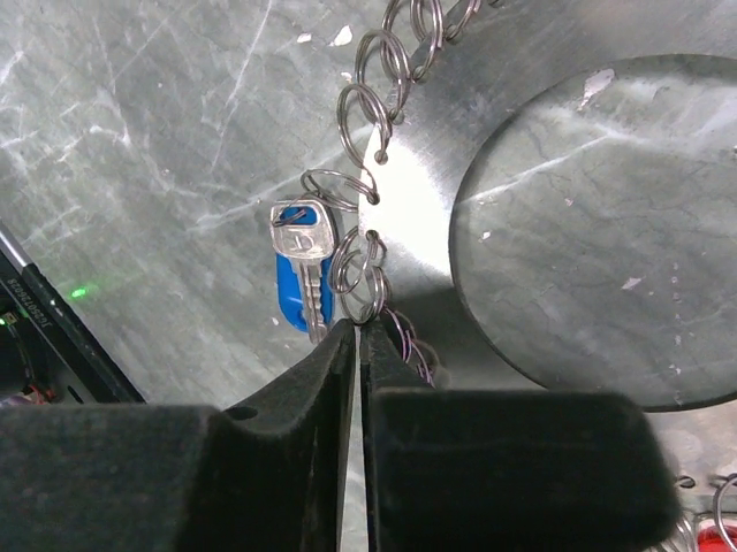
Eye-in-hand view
**I want to know how far the desk at pixel [138, 138] is from the camera.**
175 mm

**I want to know how far pixel [28, 266] is from the camera.**
249 mm

**I want to know how far pixel [162, 160] is from the camera.**
173 mm

**I want to know how far pixel [681, 97] is from the camera.**
96 mm

**I want to know how far pixel [689, 510] is from the camera.**
125 mm

**I want to know how far pixel [636, 35] is from the camera.**
95 mm

**For this image, determine the depth of pixel [409, 186].**
127 mm

